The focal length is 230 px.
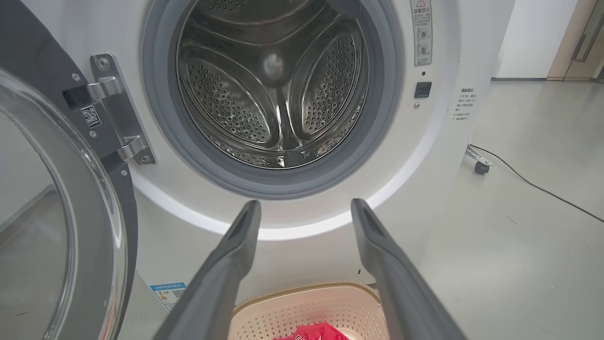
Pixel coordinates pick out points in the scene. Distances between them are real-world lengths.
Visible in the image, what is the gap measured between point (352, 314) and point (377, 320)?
0.168 feet

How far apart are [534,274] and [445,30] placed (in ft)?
2.093

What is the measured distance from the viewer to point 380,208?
1.223 ft

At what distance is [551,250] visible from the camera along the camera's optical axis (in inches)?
23.24

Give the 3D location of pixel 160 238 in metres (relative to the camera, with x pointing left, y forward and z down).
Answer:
(0.216, 0.348, 0.109)

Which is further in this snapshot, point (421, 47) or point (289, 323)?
point (289, 323)

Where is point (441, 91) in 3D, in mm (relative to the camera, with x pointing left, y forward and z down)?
(-181, 297, -98)

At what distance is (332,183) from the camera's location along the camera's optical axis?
356 millimetres

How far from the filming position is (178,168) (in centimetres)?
31.4

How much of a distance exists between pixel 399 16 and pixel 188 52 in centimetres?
45.3

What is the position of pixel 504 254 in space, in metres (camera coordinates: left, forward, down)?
(-0.530, 0.589, 0.230)

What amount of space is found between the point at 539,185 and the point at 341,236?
0.943 m

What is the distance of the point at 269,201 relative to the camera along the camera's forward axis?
36.2 centimetres

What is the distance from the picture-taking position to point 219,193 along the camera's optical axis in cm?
34.5

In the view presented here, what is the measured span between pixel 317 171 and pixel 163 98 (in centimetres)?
22.2

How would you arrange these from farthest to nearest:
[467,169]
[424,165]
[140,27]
1. [467,169]
2. [424,165]
3. [140,27]

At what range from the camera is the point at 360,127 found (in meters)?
0.332

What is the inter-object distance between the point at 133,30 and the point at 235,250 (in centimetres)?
27.1

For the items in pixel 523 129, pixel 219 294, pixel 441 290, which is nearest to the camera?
pixel 219 294

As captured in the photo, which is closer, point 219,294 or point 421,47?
point 219,294

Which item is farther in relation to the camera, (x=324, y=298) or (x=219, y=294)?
(x=324, y=298)

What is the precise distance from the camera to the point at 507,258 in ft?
1.899

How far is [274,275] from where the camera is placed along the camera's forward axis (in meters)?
0.426
